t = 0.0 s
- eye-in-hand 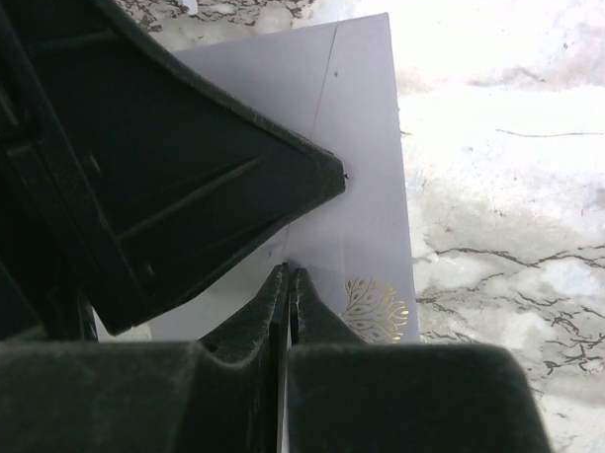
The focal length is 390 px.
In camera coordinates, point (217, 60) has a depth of 145 millimeters.
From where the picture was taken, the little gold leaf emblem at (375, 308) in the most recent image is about 152 millimeters away.
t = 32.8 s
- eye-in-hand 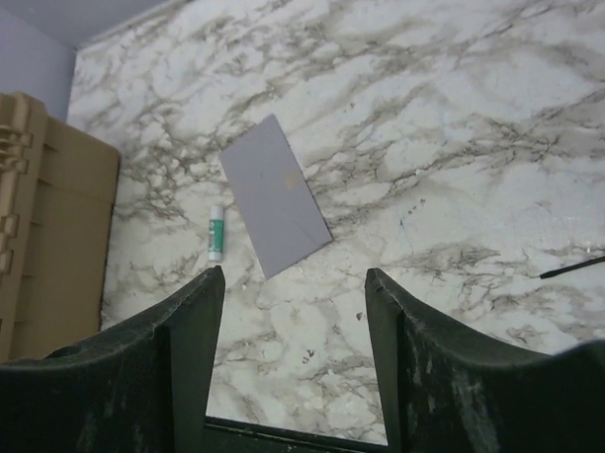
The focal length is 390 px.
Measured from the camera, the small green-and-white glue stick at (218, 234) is 576 millimeters away.
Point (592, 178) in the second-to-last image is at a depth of 135 millimeters.
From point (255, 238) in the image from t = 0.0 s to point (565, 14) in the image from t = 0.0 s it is 128 millimeters.
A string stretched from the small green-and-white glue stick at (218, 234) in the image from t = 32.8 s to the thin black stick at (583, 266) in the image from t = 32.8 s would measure 450 millimeters.
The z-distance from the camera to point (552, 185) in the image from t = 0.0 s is 137 millimeters.
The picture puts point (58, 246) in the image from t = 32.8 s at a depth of 599 millimeters.
